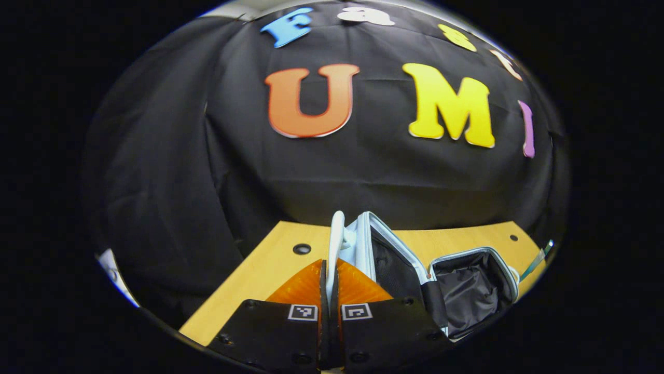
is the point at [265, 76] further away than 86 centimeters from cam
No
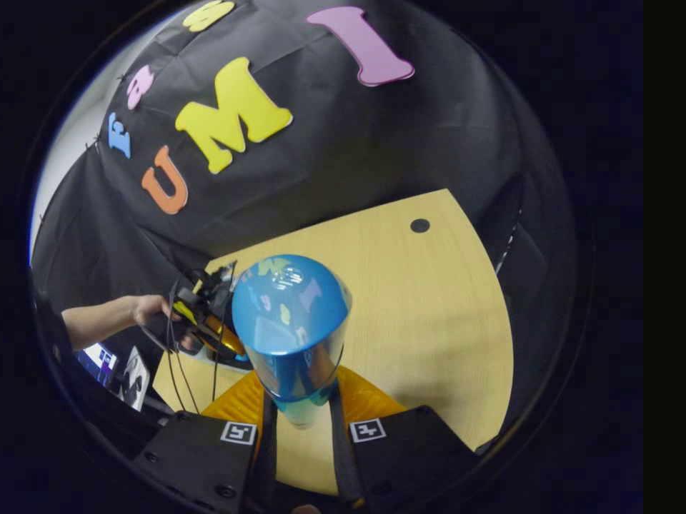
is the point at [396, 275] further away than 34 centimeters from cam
Yes
